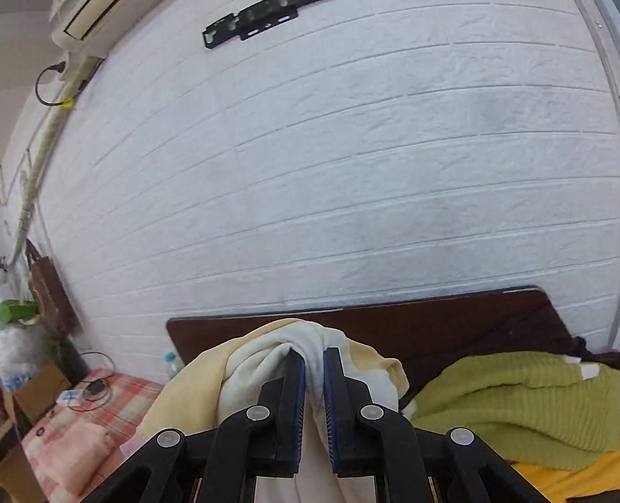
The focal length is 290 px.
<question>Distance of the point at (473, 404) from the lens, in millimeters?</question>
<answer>It's about 303 millimeters away.</answer>
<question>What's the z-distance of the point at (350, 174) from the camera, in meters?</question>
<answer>That's 0.438 meters.</answer>
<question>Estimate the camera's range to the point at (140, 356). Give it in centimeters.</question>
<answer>Roughly 83.0 centimeters from the viewpoint.</answer>
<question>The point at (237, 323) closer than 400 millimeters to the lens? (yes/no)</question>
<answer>No.</answer>
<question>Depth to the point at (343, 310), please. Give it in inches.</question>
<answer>Its depth is about 19.4 inches.</answer>
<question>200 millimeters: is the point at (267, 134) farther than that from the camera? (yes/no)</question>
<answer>Yes.</answer>
